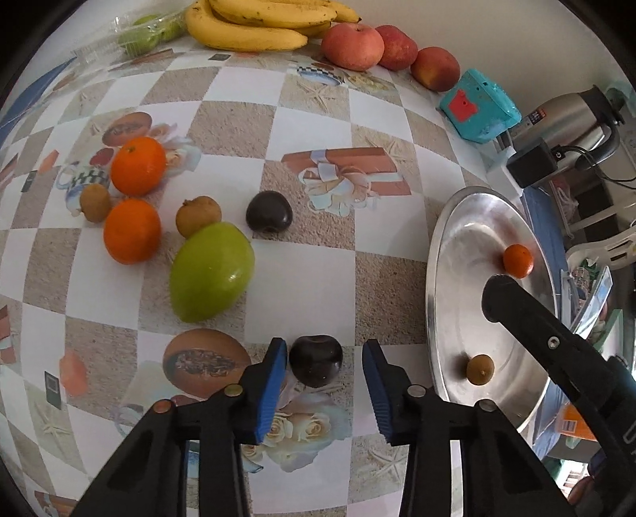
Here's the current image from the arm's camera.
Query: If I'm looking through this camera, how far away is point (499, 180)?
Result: 22.7 centimeters
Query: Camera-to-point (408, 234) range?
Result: 17.5 centimeters
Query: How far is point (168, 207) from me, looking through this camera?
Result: 12.9 centimeters
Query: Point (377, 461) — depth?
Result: 13.3 centimeters
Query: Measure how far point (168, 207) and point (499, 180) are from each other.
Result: 34.3 centimeters
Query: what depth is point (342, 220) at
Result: 16.1 centimeters
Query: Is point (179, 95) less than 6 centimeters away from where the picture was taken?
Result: nope
